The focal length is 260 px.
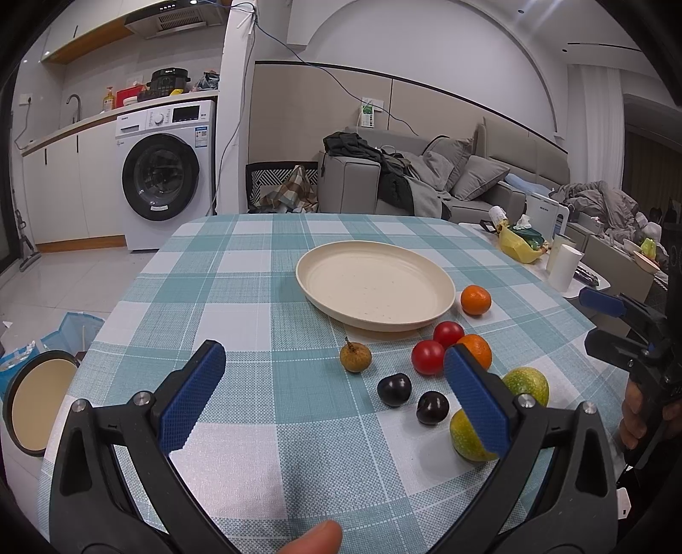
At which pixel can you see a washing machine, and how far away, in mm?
(164, 183), 1300 mm

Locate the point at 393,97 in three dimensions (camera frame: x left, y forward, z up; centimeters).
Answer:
(-46.6, 169.3, 132.8)

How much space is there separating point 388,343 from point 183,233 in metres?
0.426

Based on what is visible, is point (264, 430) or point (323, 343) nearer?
point (264, 430)

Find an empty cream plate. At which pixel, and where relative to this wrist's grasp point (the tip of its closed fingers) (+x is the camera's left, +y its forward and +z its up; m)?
(375, 286), offset (-0.054, 0.203, 0.011)

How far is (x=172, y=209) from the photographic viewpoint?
117.2cm

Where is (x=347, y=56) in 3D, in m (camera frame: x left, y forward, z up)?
(-0.104, 1.493, 1.580)

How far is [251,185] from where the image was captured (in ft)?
5.739

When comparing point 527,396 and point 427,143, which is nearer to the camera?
point 527,396

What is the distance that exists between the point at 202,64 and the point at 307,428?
214.8 cm

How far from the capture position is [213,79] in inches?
40.95

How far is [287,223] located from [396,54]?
1.986 m

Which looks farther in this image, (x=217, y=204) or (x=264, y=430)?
(x=217, y=204)

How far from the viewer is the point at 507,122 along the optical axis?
193.1 centimetres

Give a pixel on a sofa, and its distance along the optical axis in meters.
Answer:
(447, 187), 1.556 meters

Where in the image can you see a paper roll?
[562, 268]

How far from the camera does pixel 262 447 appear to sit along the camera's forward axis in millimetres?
140

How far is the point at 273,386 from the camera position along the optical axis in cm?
19.0

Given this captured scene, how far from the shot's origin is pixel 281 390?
0.187 m

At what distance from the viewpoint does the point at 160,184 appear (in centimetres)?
128.5

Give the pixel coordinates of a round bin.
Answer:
(36, 407)

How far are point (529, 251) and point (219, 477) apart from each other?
91.6 cm
